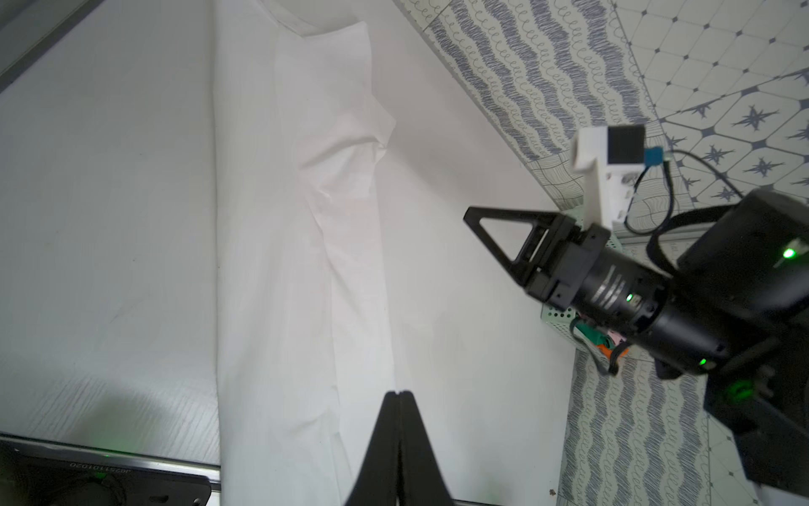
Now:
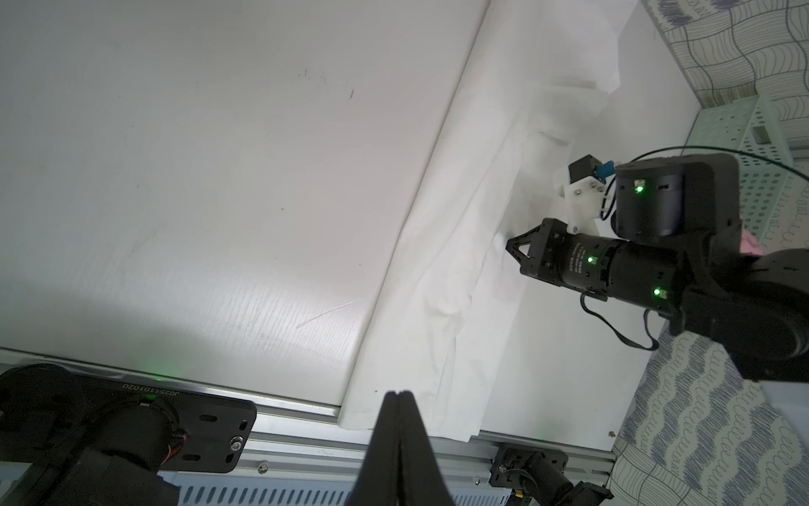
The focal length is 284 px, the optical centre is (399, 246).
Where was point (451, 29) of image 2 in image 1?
[389, 157]
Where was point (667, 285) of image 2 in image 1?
moved
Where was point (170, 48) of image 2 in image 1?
[184, 159]
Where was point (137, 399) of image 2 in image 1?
[86, 477]
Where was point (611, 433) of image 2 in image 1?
[551, 491]
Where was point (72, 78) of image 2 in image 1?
[98, 176]
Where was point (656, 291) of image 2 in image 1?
moved
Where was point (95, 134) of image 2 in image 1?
[106, 218]
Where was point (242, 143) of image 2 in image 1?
[230, 228]
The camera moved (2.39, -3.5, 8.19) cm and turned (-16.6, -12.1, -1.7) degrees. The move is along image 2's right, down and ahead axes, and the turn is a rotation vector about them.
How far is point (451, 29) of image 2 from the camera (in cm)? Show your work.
Same point in image 1: (389, 157)
Lens distortion: small, but non-square pixels can throw off triangulation
Depth ≈ 33.3 cm
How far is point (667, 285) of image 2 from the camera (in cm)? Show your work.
Same point in image 1: it moved, so can't triangulate
Depth ≈ 23.5 cm
